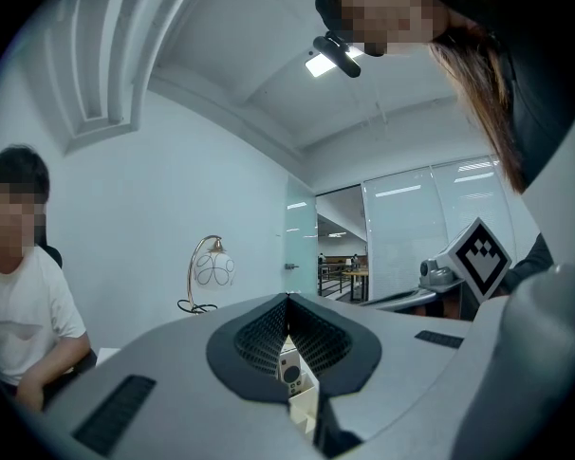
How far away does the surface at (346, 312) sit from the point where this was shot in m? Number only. 0.07
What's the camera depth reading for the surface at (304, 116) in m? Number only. 2.14
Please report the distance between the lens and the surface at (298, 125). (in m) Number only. 2.37
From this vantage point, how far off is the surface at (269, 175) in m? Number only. 1.84
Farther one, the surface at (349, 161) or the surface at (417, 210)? surface at (349, 161)
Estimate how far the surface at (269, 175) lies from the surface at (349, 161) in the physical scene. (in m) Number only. 1.53
